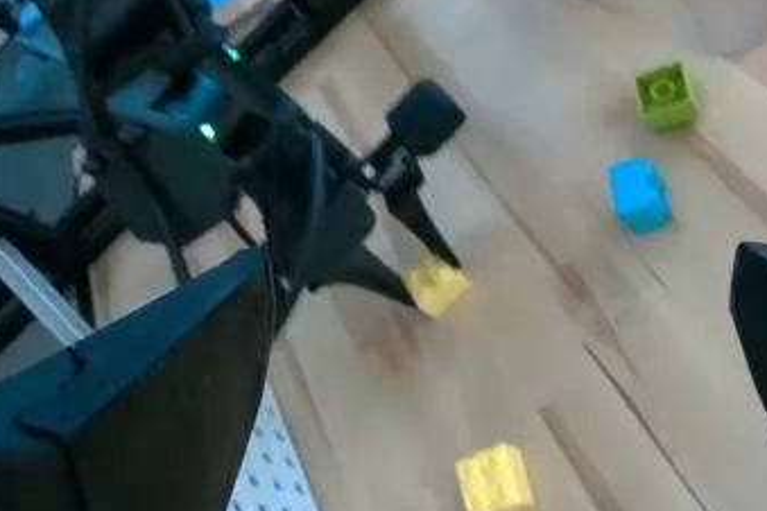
A crop window starts centred on the image; to bring it closer to the green block at (664, 87), should it slide right or left? Right
To approach the blue brick at (639, 186) from its side facing toward the gripper, should you come in from the left or right, in the camera's view? Left
Pushing a blind up over this picture from the bottom, which disappears first: the green block at (664, 87) or the blue brick at (639, 186)? The blue brick
With the origin at the green block at (664, 87) and x increasing to the left in the image, is the yellow block at (496, 494)'s x coordinate negative or positive? Positive
Suppose the robot spins its wrist half a turn around the camera's viewing axis. Would the yellow block at (496, 494) then appear right or left of the blue brick at (639, 186)? Right
